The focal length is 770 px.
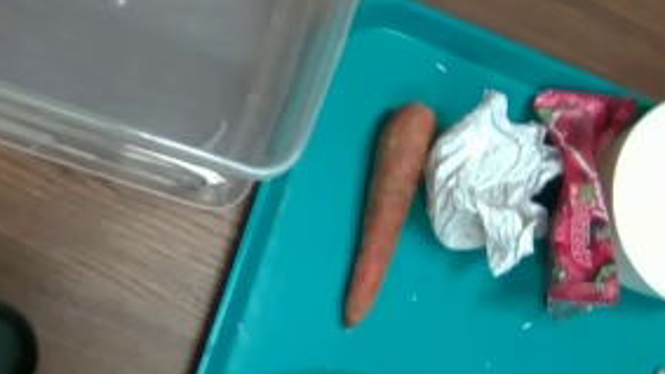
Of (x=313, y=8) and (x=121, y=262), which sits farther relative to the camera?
(x=313, y=8)

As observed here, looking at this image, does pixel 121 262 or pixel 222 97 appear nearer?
pixel 121 262

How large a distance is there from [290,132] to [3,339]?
0.600 feet

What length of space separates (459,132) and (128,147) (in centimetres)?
17.0

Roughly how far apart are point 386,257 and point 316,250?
38mm

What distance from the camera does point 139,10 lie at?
0.41 m

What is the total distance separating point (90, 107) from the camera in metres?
0.40

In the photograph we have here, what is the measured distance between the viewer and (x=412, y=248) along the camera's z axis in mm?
450

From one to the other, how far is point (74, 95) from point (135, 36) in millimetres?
47

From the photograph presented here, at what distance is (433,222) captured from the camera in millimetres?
430

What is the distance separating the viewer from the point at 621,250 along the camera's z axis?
1.423 feet

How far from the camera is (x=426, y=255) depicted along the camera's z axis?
0.45m

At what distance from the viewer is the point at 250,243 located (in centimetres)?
41.4

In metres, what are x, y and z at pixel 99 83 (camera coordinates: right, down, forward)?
(-0.125, -0.056, 0.402)

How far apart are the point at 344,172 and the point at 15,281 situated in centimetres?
19.1

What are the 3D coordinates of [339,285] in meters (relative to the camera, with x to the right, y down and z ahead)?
(0.003, 0.055, 0.433)

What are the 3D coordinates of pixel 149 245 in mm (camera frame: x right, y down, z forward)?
(-98, 31, 402)

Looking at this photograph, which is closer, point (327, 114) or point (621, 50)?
point (327, 114)

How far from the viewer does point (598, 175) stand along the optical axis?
439 mm

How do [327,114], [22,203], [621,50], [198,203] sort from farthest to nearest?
[621,50]
[327,114]
[198,203]
[22,203]

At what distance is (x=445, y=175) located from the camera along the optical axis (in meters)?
0.41

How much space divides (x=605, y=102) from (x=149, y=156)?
0.26 meters

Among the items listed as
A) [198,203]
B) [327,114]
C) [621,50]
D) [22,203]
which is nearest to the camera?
[22,203]
